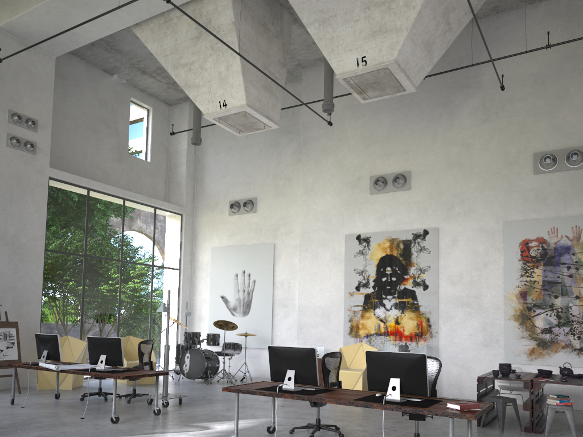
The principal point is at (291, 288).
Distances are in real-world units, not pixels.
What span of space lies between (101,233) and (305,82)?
23.9m

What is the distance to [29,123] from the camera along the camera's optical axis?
37.2 feet

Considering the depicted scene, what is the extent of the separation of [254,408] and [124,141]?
9.59 m

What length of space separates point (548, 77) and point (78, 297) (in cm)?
2528

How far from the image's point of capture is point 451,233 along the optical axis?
37.3 ft

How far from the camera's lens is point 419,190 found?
38.8ft

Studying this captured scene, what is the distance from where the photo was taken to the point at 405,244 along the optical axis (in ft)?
39.0

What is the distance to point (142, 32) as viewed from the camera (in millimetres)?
10683

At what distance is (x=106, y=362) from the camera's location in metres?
8.22

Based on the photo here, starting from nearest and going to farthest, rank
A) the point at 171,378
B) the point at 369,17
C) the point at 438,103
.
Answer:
the point at 369,17 < the point at 438,103 < the point at 171,378

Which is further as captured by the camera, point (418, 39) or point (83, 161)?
point (83, 161)

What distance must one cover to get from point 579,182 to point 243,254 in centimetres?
877

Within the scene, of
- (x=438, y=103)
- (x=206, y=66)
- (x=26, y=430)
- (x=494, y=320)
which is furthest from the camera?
(x=438, y=103)

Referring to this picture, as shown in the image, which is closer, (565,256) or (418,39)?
(418,39)

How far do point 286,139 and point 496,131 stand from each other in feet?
19.2

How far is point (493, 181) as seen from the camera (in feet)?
36.0

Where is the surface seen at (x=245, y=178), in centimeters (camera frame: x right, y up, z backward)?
(-139, 332, -1512)

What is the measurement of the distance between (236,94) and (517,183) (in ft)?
20.3

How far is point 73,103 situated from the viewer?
43.6 feet

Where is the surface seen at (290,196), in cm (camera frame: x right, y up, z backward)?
(-2, 260, -1422)

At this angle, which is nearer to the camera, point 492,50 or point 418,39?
point 418,39

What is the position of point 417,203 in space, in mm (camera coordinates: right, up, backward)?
(2979, 1986, -11813)

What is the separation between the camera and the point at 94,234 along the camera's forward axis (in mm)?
32817
